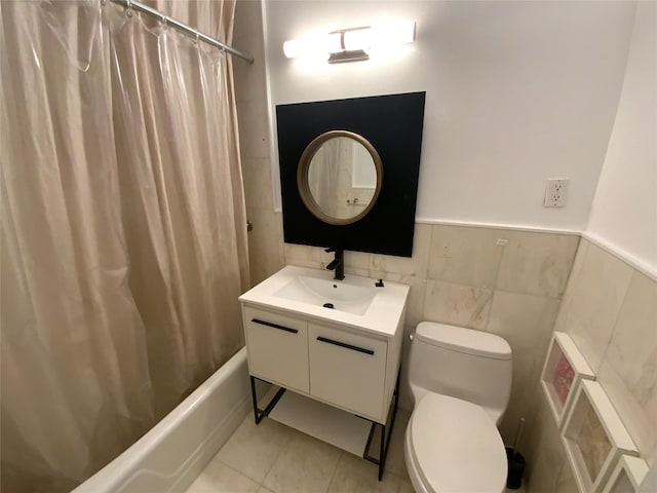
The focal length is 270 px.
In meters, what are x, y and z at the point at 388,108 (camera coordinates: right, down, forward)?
(0.27, -0.61, 1.19)

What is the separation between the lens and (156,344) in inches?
51.1

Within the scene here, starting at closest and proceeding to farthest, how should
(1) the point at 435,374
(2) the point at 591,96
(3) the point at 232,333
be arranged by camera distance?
(2) the point at 591,96, (1) the point at 435,374, (3) the point at 232,333

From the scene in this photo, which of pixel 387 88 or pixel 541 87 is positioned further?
pixel 387 88

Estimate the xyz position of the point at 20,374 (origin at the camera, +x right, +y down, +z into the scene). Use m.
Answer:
(-0.90, 0.37, 0.79)

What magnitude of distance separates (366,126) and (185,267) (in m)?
1.08

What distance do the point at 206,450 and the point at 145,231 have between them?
1.09 meters

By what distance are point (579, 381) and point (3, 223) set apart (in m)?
1.75

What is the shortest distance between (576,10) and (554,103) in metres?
0.29

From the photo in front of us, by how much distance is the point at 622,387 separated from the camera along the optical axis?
0.73 meters

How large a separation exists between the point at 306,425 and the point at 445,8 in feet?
6.58

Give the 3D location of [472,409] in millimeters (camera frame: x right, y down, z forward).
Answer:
(615, 694, 1144)

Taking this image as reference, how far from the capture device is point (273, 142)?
58.9 inches

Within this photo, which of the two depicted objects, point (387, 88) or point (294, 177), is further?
point (294, 177)

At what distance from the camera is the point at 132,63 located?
961 mm

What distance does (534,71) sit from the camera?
1.00 metres

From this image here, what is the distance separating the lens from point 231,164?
1452 millimetres

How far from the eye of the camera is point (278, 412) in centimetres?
149

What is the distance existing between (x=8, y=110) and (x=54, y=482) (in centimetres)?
119

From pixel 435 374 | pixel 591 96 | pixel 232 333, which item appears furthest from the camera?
pixel 232 333

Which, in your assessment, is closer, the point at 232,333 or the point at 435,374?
the point at 435,374

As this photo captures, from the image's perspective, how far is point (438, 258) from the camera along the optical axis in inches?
50.9

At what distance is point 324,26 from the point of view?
1.24m
